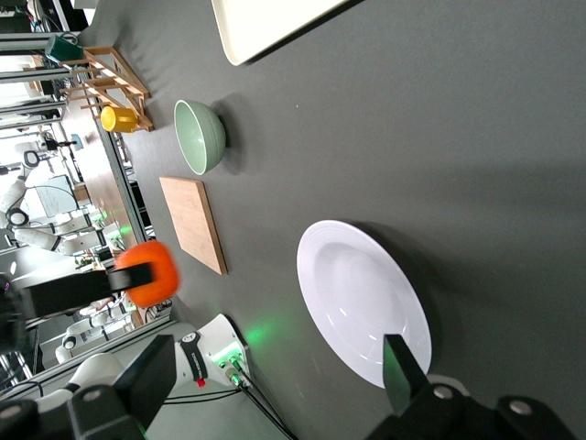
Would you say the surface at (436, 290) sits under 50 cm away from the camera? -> yes
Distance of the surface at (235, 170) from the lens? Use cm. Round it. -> 65 cm
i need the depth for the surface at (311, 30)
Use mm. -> 384 mm
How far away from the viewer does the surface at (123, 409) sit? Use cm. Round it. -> 10 cm
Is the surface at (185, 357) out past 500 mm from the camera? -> yes
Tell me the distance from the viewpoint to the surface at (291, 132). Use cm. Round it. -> 47 cm
